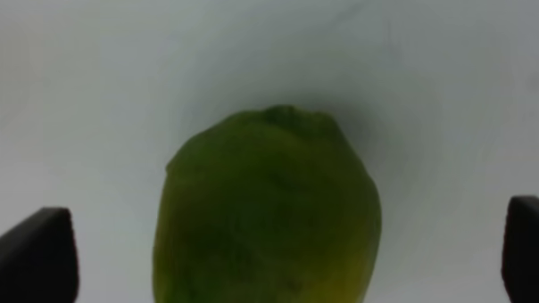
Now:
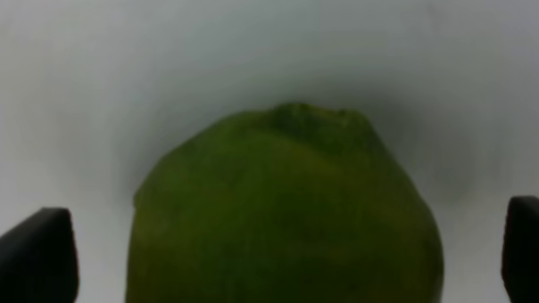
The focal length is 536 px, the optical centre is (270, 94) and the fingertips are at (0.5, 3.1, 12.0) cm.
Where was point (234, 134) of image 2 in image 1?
[237, 126]
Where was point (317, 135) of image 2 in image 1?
[297, 127]
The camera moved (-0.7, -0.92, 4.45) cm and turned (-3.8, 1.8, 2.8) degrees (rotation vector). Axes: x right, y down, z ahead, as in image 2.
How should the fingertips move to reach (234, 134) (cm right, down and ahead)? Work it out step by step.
Match in image 1: (237, 126)
Lens distortion: small
With the camera's turn undone = (237, 126) rotated by (3.8, -1.8, -2.8) degrees = (221, 92)
Shift in y = 92 - 134 = -42 px
Pixels from centre = 92 - 94 = -2 px
Depth = (focal length * move down - pixels from centre * move ahead) / shift = (536 * (-0.92) - (-2) * 4.45) / (-42) = (-493.12 - (-8.9)) / (-42) = -484.22 / (-42) = 11.5 cm
Right of the camera = (x - centre x) * depth / focal length = (234 - 270) * 11.5 / 536 = -0.8 cm
Down from the camera = (y - centre y) * depth / focal length = (134 - 94) * 11.5 / 536 = 0.9 cm
Offset = (right, down, depth) - fingertips = (-0.8, 0.9, 11.5) - (0.5, 3.1, 12.0) = (-1.3, -2.2, -0.5) cm
Between the fingers? no
